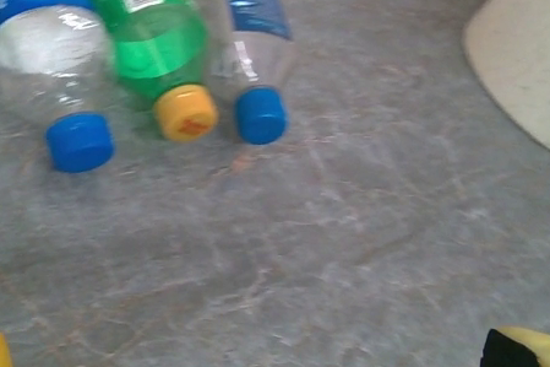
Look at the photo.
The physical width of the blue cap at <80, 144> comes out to 2.9 cm.
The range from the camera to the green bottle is 25.6 cm.
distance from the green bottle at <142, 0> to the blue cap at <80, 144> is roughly 8.8 cm
